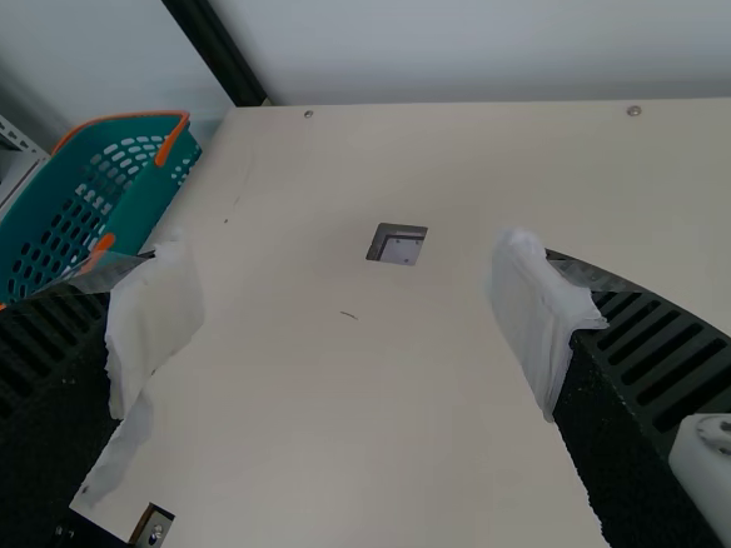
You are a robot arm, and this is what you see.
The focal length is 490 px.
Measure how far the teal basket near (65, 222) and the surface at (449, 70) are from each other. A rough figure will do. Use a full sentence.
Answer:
In the real scene, the teal basket near (65, 222) and the surface at (449, 70) are separated by 68 centimeters, point to point.
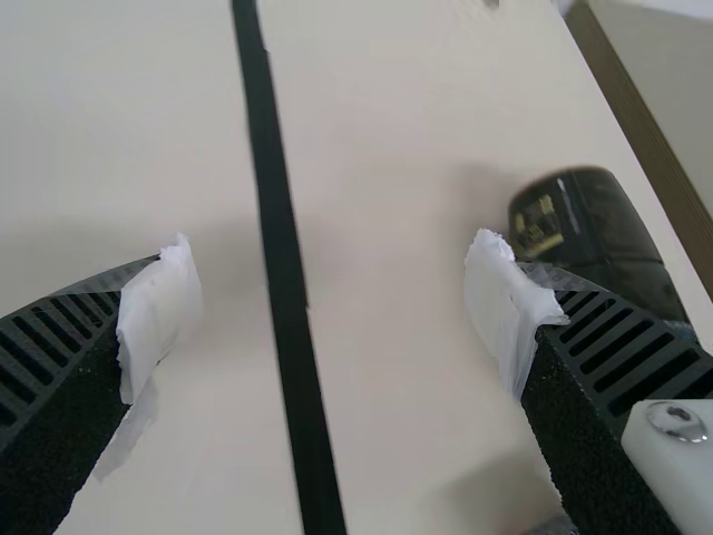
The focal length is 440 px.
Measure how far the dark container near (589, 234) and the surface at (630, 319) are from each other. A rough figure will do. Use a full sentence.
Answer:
In the real scene, the dark container near (589, 234) and the surface at (630, 319) are separated by 17 centimeters, point to point.
